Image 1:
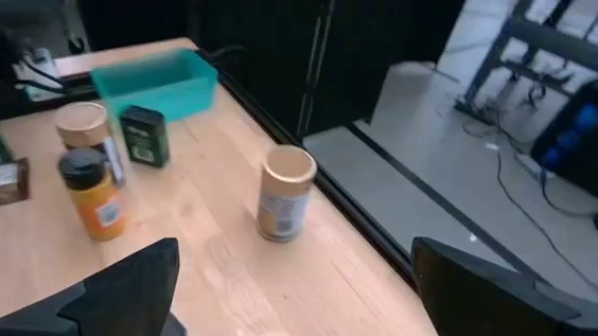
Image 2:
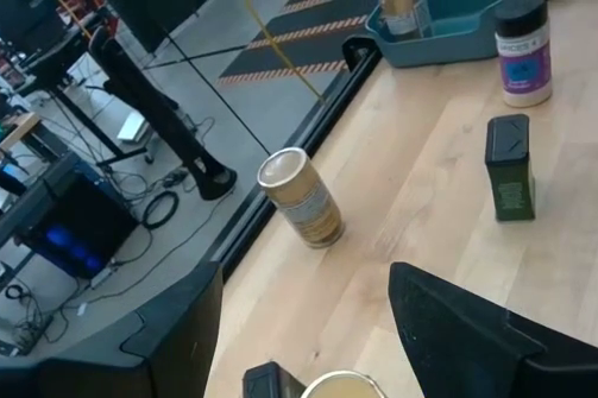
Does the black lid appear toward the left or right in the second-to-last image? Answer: left
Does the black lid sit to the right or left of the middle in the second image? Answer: right
